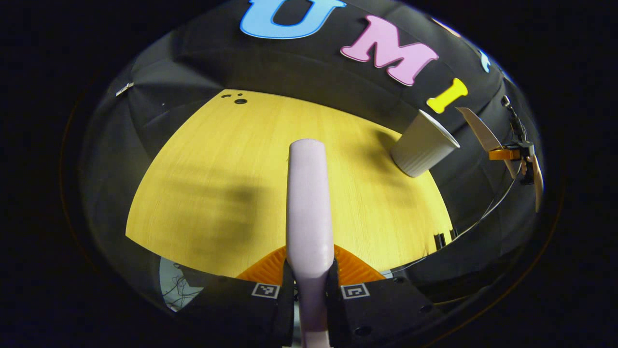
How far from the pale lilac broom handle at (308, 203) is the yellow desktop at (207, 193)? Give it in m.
0.256 metres.
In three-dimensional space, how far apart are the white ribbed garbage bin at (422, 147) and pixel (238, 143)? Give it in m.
0.598 metres.
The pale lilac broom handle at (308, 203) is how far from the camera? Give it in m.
0.121 metres.
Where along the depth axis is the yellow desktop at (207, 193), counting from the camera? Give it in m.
0.269 metres.
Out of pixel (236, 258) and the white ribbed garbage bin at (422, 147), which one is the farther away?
The white ribbed garbage bin at (422, 147).
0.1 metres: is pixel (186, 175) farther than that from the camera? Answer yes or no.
Yes.
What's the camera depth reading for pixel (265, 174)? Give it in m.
0.347 metres.
